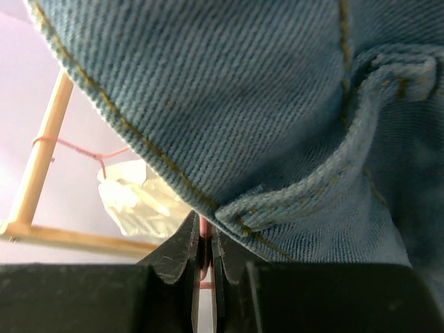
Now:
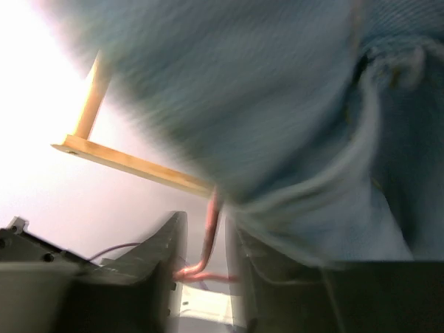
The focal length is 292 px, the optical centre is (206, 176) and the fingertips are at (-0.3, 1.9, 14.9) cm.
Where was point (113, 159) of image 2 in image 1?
[57, 238]
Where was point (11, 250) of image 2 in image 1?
out of view
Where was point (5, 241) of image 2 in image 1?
out of view
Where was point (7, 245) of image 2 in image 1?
out of view
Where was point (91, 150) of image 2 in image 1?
[34, 234]
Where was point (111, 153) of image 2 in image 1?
[55, 233]
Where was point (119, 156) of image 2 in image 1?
[63, 235]
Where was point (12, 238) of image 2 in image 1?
out of view
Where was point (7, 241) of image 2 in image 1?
out of view
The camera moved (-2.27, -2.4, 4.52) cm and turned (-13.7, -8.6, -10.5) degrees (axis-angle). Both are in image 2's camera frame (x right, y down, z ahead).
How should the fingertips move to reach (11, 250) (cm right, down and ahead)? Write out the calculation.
Match in image 1: out of view, so can't triangulate
Estimated depth: about 20.2 cm
Right of the camera: about -13.7 cm
Down from the camera: about 5.2 cm
Offset = (right, down, depth) - fingertips = (-13.7, 5.2, 20.2) - (-0.3, 1.9, 14.9) = (-13.4, 3.3, 5.3) cm
Would closing now pinch that exact spot? no
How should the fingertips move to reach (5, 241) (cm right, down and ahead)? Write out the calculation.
Match in image 1: out of view, so can't triangulate
Estimated depth: about 20.3 cm
Right of the camera: about -14.2 cm
Down from the camera: about 4.6 cm
Offset = (right, down, depth) - fingertips = (-14.2, 4.6, 20.3) - (-0.3, 1.9, 14.9) = (-13.9, 2.7, 5.4) cm
Would closing now pinch that exact spot? no
